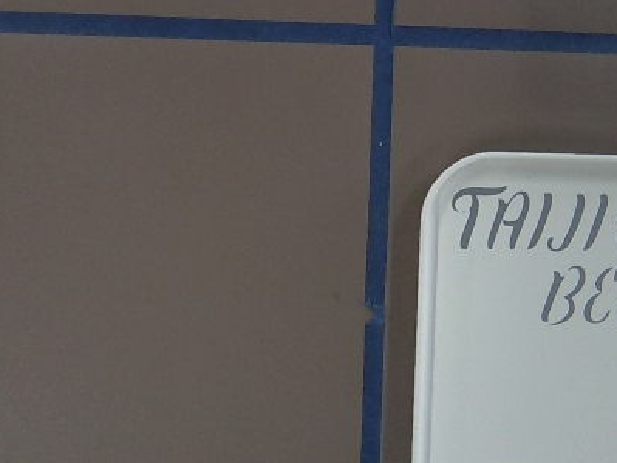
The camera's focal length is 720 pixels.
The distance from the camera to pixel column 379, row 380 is 0.362 metres.
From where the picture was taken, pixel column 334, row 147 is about 0.349 metres away.
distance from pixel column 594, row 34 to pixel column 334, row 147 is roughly 0.139 metres
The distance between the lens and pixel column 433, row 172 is 0.352 metres.
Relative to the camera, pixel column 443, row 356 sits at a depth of 0.359 metres.
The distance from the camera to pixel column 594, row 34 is 0.348 metres.
